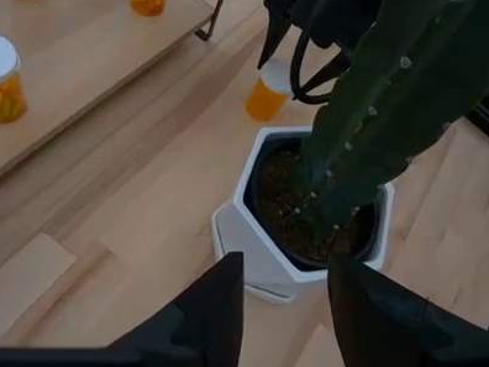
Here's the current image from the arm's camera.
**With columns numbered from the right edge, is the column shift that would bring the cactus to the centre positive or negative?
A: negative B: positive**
B

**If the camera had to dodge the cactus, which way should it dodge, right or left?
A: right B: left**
B

